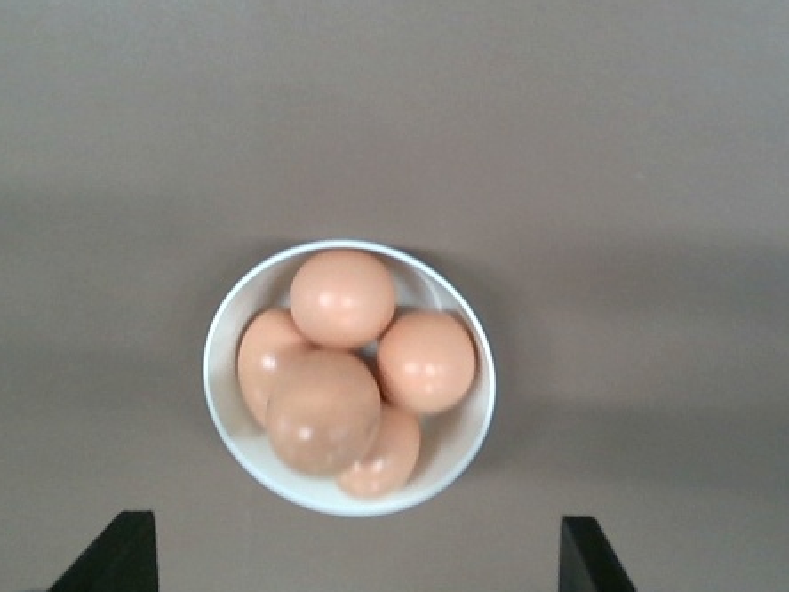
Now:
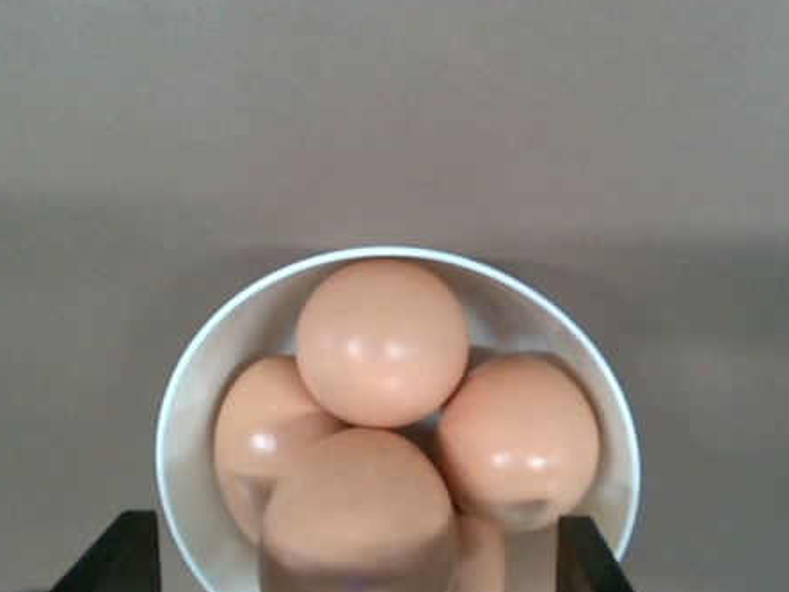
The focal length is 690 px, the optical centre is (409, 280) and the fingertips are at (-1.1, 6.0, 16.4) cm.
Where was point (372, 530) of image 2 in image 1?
[328, 396]
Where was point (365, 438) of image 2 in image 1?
[329, 353]
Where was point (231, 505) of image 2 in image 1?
[249, 401]
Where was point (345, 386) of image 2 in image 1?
[319, 324]
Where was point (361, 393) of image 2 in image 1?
[328, 329]
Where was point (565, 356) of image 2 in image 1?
[460, 313]
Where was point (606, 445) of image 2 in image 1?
[480, 366]
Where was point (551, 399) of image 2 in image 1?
[444, 336]
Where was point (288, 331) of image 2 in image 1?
[285, 292]
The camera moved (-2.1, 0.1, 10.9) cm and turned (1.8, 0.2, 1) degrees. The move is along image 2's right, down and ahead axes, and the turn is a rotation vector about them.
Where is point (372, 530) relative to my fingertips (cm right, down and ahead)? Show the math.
Same point in image 1: (328, 396)
Lens distortion: small
Without the rotation = (328, 396) rotated by (-1.8, -0.2, -1) degrees = (327, 420)
Parallax in y = 420 - 530 = -110 px
Pixels from centre = 420 - 280 = 140 px
Depth = (focal length · move down - pixels from centre · move ahead) / parallax = (690 · 0.1 - 140 · 10.9) / (-110) = (69 - 1526) / (-110) = -1457 / (-110) = 13.2 cm
Right of the camera = (x - centre x) · depth / focal length = (372 - 409) · 13.2 / 690 = -0.7 cm
Down from the camera = (y - centre y) · depth / focal length = (530 - 280) · 13.2 / 690 = 4.8 cm
From the fingertips = (right, down, depth) - fingertips = (-0.7, 4.8, 13.2) - (-1.1, 6.0, 16.4) = (0.4, -1.2, -3.2) cm
Between the fingers? maybe
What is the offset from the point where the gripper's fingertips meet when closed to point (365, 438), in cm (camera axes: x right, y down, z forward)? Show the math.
Same point in image 1: (329, 353)
Lens distortion: small
Without the rotation = (329, 353) rotated by (-1.8, -0.2, -1) degrees = (328, 376)
Parallax in y = 376 - 438 = -62 px
Pixels from centre = 376 - 280 = 96 px
Depth = (focal length · move down - pixels from centre · move ahead) / parallax = (690 · 0.1 - 96 · 10.9) / (-62) = (69 - 1046.4) / (-62) = -977.4 / (-62) = 15.8 cm
Right of the camera = (x - centre x) · depth / focal length = (365 - 409) · 15.8 / 690 = -1.0 cm
Down from the camera = (y - centre y) · depth / focal length = (438 - 280) · 15.8 / 690 = 3.6 cm
From the fingertips = (right, down, depth) - fingertips = (-1.0, 3.6, 15.8) - (-1.1, 6.0, 16.4) = (0.1, -2.4, -0.6) cm
Between the fingers? no
